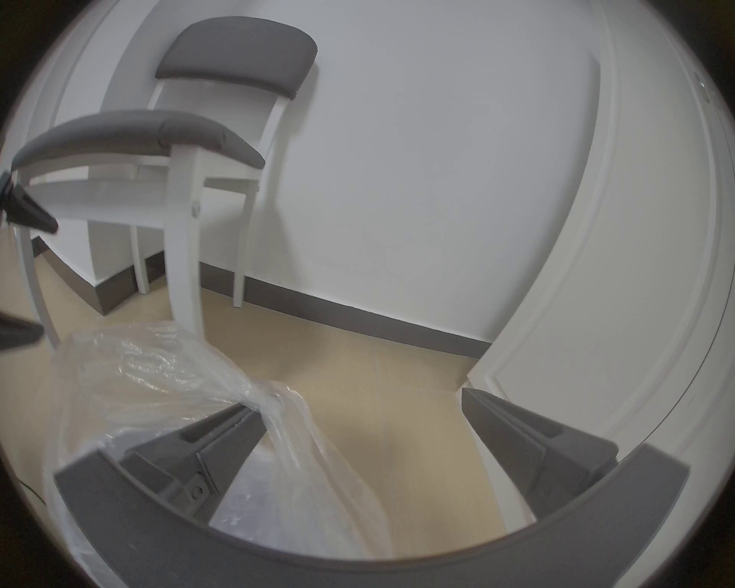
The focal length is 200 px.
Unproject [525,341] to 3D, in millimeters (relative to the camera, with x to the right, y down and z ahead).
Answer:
(369, 109, 379)

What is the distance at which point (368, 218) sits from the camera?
1.681 ft

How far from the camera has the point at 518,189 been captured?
0.481 meters

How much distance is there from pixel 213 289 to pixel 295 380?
0.428m

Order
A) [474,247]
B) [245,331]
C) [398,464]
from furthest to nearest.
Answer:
[474,247] → [245,331] → [398,464]

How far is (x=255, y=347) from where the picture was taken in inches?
18.25

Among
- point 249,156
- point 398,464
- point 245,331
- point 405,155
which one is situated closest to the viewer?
point 249,156

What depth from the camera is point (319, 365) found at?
49.9 cm

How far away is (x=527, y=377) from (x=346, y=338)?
51.3 centimetres

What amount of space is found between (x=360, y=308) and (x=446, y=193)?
1.413 ft

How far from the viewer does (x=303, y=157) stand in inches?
16.73

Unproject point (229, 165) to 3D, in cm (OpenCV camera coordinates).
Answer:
(-15.7, -14.7, 17.1)

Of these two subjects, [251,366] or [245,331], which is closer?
[251,366]

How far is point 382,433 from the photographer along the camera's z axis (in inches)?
15.23

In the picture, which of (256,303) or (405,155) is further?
(256,303)

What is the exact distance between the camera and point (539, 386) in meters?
0.308

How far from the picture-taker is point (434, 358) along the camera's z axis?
27.56 inches

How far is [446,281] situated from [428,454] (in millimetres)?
492

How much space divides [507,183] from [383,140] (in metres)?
0.394

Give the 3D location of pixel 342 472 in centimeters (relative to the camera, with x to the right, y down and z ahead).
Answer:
(-4.6, 32.7, 28.8)

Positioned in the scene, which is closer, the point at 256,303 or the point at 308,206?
the point at 308,206

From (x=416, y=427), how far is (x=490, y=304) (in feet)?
1.682

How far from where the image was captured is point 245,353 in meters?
0.434
